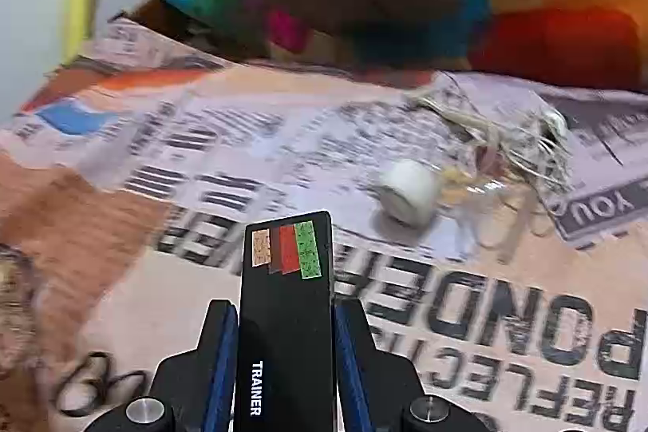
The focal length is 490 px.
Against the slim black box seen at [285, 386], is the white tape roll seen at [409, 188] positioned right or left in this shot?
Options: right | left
right
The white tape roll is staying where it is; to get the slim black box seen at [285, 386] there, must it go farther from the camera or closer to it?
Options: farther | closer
farther
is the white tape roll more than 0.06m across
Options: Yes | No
No
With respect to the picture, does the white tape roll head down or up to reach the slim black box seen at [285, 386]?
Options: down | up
down
